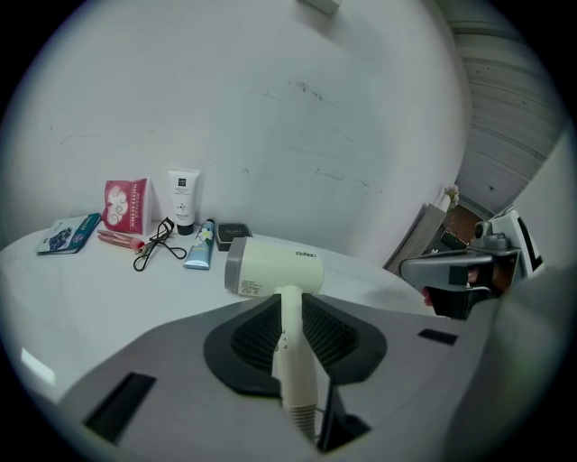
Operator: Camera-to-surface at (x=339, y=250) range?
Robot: The camera is separated from the surface at (x=339, y=250) by 0.49 m.
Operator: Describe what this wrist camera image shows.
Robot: A pale hair dryer is held over a white table by the gripper at the bottom of the view. Behind it are a pink packet, a white tube, a blue tube, a black cord, a small dark box and a blue booklet or card, all near a scuffed white wall. At the right, another device is partly visible in front of a ridged wall or ceiling.
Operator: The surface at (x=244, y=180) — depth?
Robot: From where the picture was taken, the surface at (x=244, y=180) is about 0.25 m away.
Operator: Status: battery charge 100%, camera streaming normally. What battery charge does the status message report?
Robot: The battery charge is reported as 100%.
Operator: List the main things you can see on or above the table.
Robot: Hair dryer, pink packet, white tube, blue tube, black cord, small dark box, blue booklet or card
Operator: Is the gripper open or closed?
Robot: It is closed around the handle of the hair dryer.
